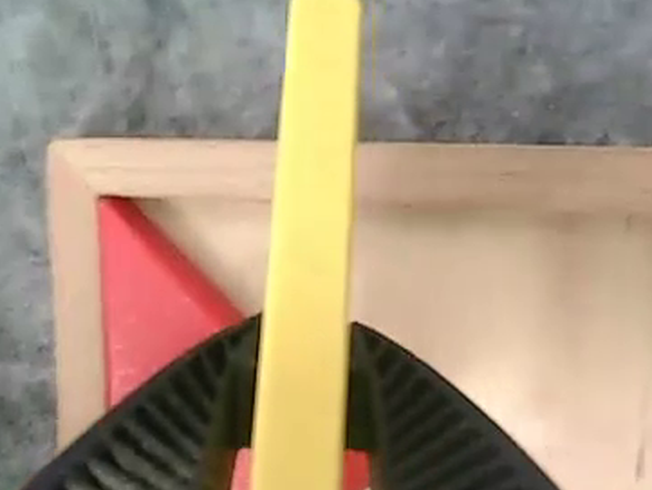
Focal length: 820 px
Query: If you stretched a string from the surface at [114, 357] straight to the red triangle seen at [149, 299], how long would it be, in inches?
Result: 0.5 in
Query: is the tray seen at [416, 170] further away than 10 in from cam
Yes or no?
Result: no
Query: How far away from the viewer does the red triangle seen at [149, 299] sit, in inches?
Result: 5.9 in
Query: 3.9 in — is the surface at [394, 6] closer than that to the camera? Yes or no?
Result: no
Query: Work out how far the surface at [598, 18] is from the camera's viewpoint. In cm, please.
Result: 13.8 cm
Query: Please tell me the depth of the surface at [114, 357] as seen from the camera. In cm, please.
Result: 15.5 cm
